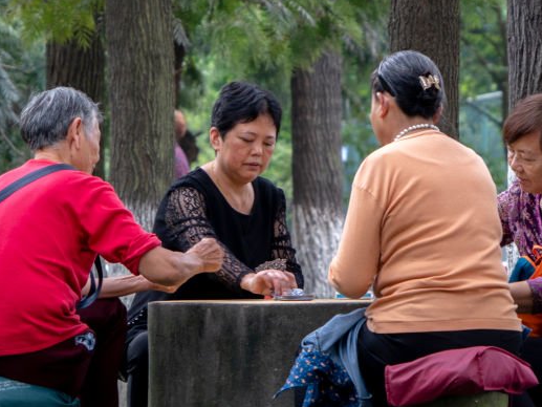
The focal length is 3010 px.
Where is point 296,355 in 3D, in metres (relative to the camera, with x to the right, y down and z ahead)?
(0.10, 0.58, 11.63)

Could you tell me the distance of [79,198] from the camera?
1124 centimetres

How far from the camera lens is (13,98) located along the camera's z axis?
39.6 metres

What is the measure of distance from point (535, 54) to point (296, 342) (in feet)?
15.0

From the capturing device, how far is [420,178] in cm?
1046

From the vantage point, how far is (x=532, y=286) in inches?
441

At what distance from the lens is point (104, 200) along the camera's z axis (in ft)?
36.8

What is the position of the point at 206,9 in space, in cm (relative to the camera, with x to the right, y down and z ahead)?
(-57, -170, 2644)

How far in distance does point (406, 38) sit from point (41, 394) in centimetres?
829

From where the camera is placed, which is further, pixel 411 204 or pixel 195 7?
pixel 195 7

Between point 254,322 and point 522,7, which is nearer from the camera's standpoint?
point 254,322

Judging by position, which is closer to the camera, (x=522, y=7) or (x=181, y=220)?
(x=181, y=220)

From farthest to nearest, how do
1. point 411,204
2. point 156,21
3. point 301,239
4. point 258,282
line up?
point 301,239, point 156,21, point 258,282, point 411,204

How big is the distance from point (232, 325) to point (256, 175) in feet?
5.52

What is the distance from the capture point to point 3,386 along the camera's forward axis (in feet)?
36.5

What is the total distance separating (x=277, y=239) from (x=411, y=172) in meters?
3.25

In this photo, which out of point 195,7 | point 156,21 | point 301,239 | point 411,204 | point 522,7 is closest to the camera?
point 411,204

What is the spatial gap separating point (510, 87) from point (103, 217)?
5247 mm

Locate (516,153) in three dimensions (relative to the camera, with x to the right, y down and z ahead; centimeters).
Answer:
(93, -19, 1149)

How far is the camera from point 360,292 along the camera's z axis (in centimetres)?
1054

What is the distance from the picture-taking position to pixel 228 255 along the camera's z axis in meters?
12.7

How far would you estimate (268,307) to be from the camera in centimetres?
1164

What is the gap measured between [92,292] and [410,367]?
2.25 m
